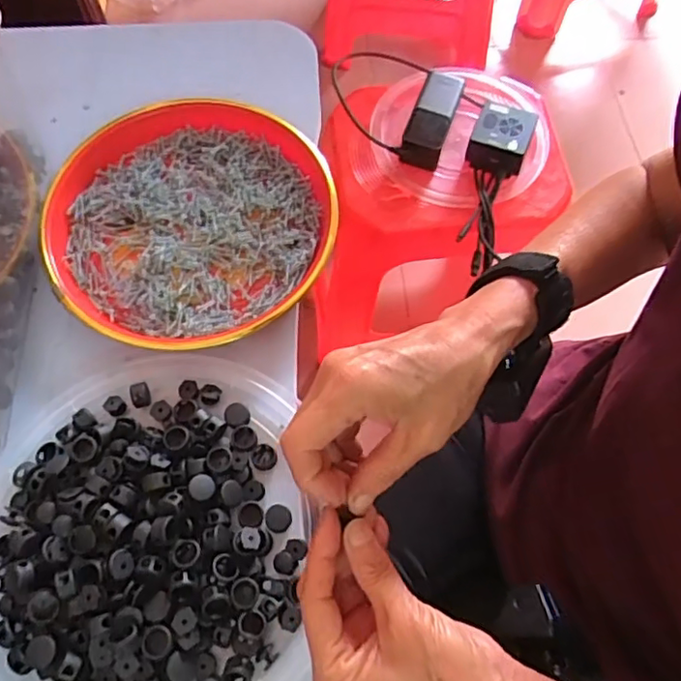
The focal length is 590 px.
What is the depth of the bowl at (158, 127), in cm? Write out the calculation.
Edges: (40, 224), (338, 224)
Physical span: about 23.1 cm
Span in pixels = 338 - 40 = 298 px
Distance = focal length * physical span / span in pixels = 590 * 23.1 / 298 = 45.7 cm
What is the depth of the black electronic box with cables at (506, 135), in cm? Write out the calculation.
Edges: (514, 106), (491, 174)
Physical span: about 9.3 cm
Span in pixels = sqrt((514 - 491)^2 + (174 - 106)^2) = 72 px
Distance = focal length * physical span / span in pixels = 590 * 9.3 / 72 = 76.2 cm
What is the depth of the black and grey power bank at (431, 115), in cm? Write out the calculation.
Edges: (447, 74), (414, 166)
Physical span: about 13.3 cm
Span in pixels = sqrt((447 - 414)^2 + (166 - 74)^2) = 98 px
Distance = focal length * physical span / span in pixels = 590 * 13.3 / 98 = 80.1 cm
